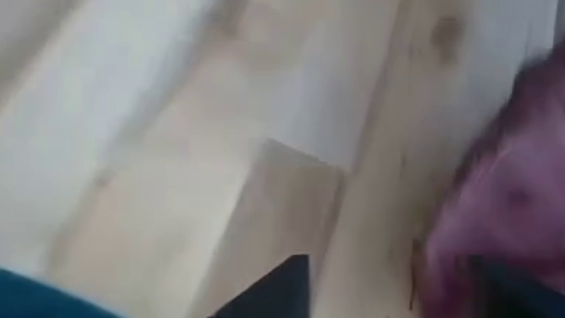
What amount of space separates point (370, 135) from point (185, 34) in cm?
9.1

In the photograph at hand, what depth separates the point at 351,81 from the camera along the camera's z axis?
224 millimetres

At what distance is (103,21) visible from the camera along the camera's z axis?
0.21m

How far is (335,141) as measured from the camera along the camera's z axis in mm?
209

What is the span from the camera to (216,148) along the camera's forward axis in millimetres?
196

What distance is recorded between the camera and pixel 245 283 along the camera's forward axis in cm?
17.6

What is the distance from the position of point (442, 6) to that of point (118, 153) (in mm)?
185

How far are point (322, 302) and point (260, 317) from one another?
4.44 inches

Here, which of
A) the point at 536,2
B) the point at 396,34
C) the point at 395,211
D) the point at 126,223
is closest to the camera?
the point at 126,223

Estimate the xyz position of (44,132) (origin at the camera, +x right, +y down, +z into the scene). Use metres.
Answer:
(-0.084, -0.009, 0.184)

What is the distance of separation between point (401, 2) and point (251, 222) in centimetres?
14.8

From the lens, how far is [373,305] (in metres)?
0.18

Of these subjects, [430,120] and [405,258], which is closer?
[405,258]

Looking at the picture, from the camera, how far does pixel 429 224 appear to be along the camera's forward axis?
0.20 m

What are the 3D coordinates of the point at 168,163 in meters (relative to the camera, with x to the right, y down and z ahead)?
(-0.043, 0.002, 0.189)

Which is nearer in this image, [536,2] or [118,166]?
[118,166]

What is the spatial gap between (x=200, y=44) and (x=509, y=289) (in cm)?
17.0

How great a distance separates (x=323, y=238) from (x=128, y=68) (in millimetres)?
103

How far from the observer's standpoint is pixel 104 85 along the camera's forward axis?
0.20 metres

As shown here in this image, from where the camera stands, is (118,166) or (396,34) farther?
(396,34)

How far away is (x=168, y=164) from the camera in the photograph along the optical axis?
0.19m

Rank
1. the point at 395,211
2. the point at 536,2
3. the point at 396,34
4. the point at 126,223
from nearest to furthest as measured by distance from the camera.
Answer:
the point at 126,223 → the point at 395,211 → the point at 396,34 → the point at 536,2

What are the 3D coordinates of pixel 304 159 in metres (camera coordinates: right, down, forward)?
(0.010, 0.000, 0.202)
